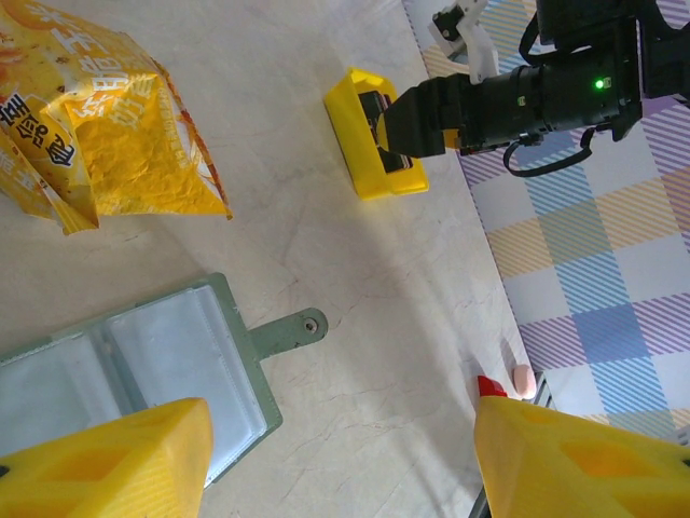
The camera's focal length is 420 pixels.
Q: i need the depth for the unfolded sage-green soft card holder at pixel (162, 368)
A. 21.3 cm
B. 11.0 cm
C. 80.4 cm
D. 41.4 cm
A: A
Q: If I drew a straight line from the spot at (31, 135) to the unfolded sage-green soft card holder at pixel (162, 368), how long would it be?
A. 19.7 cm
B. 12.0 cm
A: B
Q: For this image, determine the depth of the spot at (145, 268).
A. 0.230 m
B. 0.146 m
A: A
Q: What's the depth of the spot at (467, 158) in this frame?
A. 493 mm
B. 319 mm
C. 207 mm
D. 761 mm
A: D
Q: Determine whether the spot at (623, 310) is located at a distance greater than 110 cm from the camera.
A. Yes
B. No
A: B
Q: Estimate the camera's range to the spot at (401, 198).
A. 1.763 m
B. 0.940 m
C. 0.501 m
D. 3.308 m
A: C
